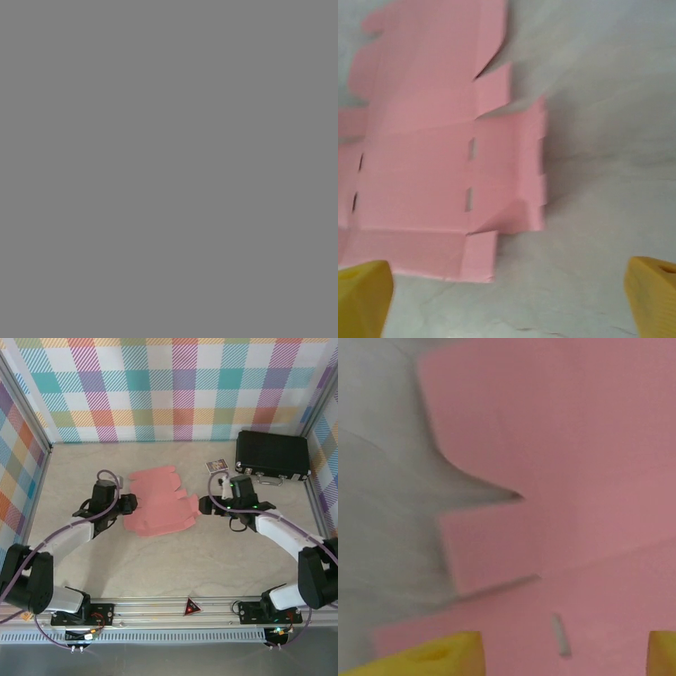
Q: Depth reading at the paper box at column 590, row 498? Reply in plain English.
A: The paper box at column 590, row 498 sits about 233mm away.
Q: Depth-wise, which is further back, point column 341, row 653 or point column 668, row 506? Reply in plain English.
A: Point column 668, row 506 is farther.
Q: Measure how far point column 656, row 521 and point column 653, row 449 are from each other. Reply in plain English.
A: They're about 45mm apart.
Q: Work out how far point column 656, row 521 is from the camera's viewpoint. Reply in plain English.
A: Point column 656, row 521 sits about 238mm away.
Q: Which one's nearer, point column 609, row 596 or point column 653, row 449? Reply in plain English.
A: It's point column 609, row 596.
